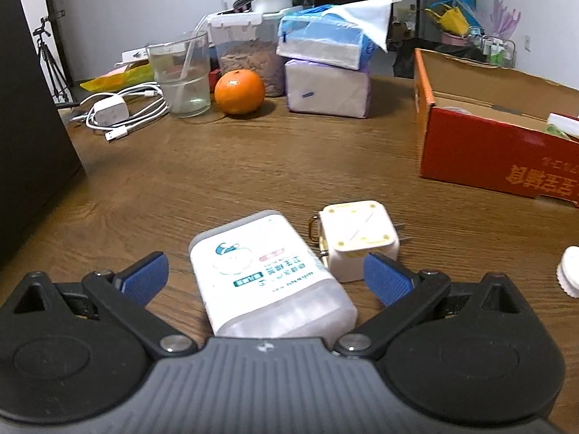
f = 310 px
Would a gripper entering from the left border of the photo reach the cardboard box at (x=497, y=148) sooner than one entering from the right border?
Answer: no
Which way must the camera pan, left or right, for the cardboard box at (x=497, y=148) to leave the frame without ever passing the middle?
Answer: left
